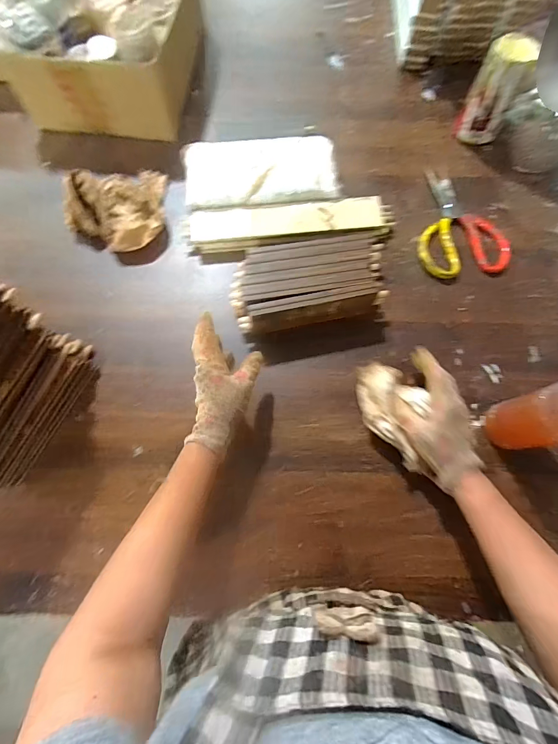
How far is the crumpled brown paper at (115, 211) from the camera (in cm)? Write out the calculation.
Opposite edges: (63, 210), (164, 210)
True span: about 15.3 cm
Span in the image = 164 - 63 = 101 px
Focal length: about 360 px
Depth = focal length * true span / span in the image = 360 * 15.3 / 101 = 54.5 cm
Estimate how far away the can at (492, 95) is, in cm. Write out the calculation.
Opposite edges: (526, 35), (471, 145)
True span: about 19.7 cm
Span in the image = sqrt((526 - 471)^2 + (145 - 35)^2) = 123 px
Depth = focal length * true span / span in the image = 360 * 19.7 / 123 = 57.7 cm
